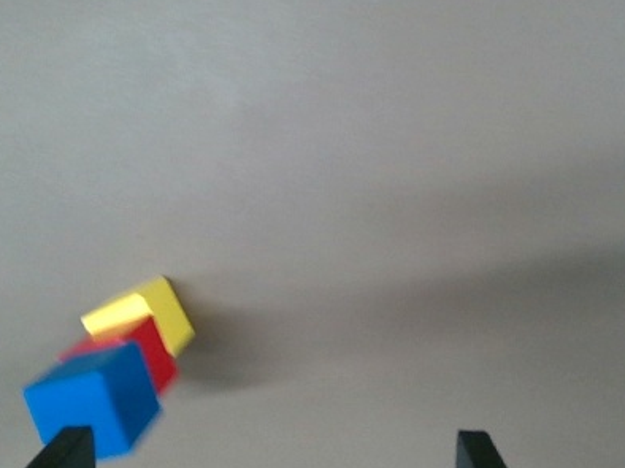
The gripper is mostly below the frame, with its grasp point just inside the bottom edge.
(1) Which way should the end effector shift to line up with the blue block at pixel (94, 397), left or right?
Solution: Left
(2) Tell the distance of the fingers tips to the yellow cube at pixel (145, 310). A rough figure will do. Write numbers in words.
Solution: Twenty-eight centimetres
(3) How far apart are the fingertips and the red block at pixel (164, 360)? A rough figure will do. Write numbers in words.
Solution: Twenty-six centimetres
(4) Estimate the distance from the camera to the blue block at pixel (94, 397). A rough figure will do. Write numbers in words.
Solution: Thirty-three centimetres
